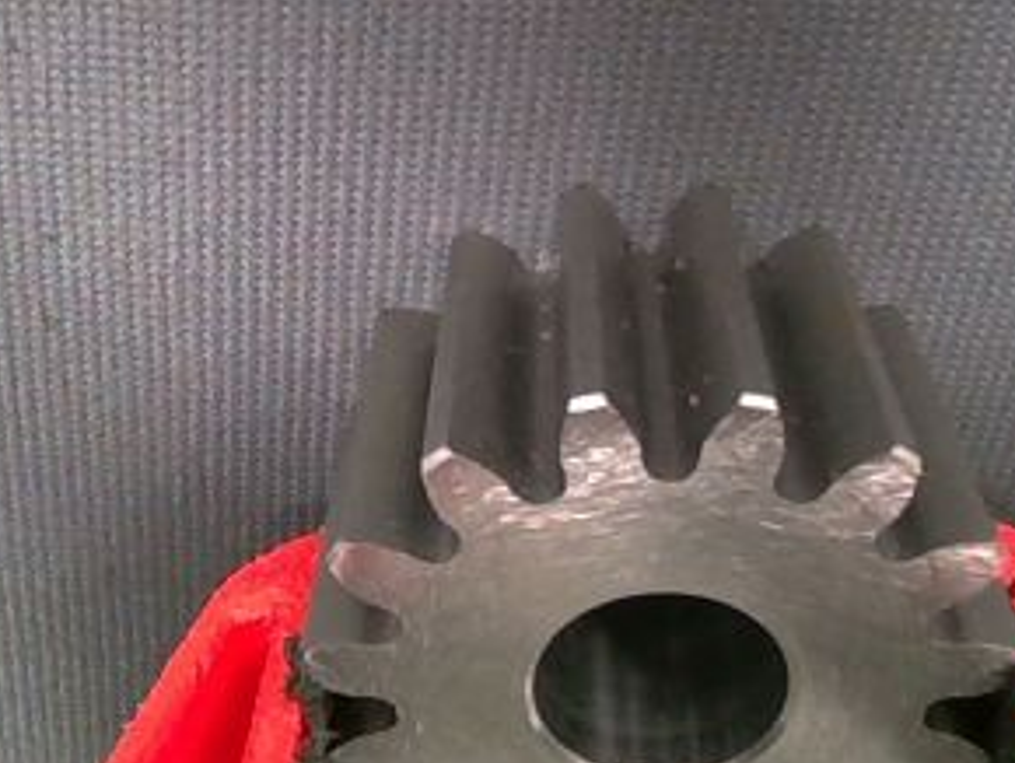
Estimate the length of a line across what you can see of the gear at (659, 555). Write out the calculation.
Real size ≈ 4.0 cm
Opposite edges: (333, 688), (949, 438)
Apparent size = √((949 − 333)² + (688 − 438)²) = 665 px
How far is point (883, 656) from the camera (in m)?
0.08
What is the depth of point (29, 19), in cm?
8.4
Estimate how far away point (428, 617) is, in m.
0.08
